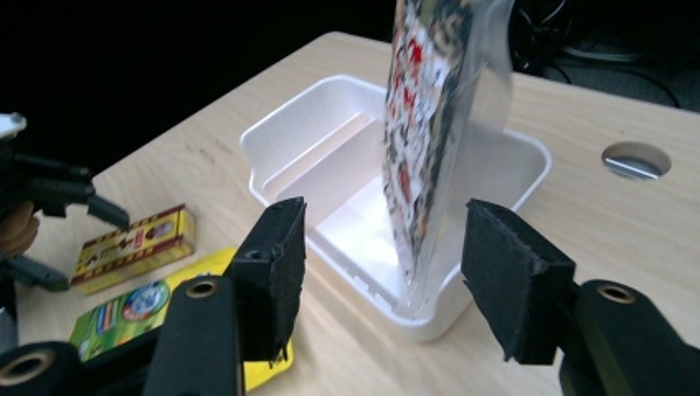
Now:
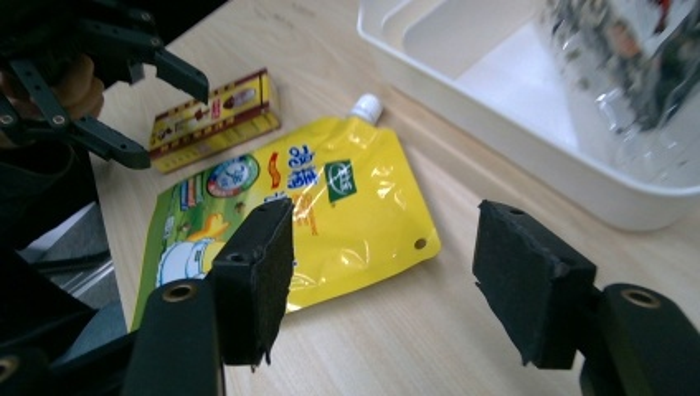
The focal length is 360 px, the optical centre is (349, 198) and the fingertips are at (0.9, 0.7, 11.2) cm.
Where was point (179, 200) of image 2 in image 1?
[95, 324]
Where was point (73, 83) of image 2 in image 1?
[12, 223]
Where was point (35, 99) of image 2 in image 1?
out of view
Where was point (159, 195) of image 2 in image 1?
[79, 317]
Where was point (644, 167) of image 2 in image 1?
[416, 300]
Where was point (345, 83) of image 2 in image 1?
[249, 217]
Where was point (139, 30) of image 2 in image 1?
[77, 181]
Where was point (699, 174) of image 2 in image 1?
[431, 308]
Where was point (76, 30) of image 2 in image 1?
[24, 186]
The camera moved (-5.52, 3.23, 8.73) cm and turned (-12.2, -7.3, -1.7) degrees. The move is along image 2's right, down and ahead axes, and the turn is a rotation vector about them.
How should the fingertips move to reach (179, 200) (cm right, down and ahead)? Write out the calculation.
Match in image 1: (95, 324)
Lens distortion: small
Without the rotation = (95, 324) rotated by (12.2, 7.3, 1.7) degrees = (166, 231)
Parallax in y = 231 - 200 = 31 px
Pixels from centre = 231 - 198 = 33 px
Depth = (focal length · move down - pixels from centre · move ahead) / parallax = (360 · 3.23 - 33 · 8.73) / 31 = (1162.8 - 288.09) / 31 = 874.71 / 31 = 28.2 cm
Right of the camera = (x - centre x) · depth / focal length = (179 - 349) · 28.2 / 360 = -13.3 cm
Down from the camera = (y - centre y) · depth / focal length = (200 - 198) · 28.2 / 360 = 0.2 cm
Offset = (right, down, depth) - fingertips = (-13.3, 0.2, 28.2) - (0.9, 0.7, 11.2) = (-14.2, -0.5, 17.0) cm
Between the fingers? no
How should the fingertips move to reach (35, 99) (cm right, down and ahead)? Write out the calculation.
Match in image 1: out of view, so can't triangulate
Depth ≈ 21.0 cm
Right of the camera ≈ -18.5 cm
Down from the camera ≈ -5.8 cm
Offset = (right, down, depth) - fingertips = (-18.5, -5.8, 21.0) - (0.9, 0.7, 11.2) = (-19.4, -6.5, 9.8) cm
Between the fingers? no
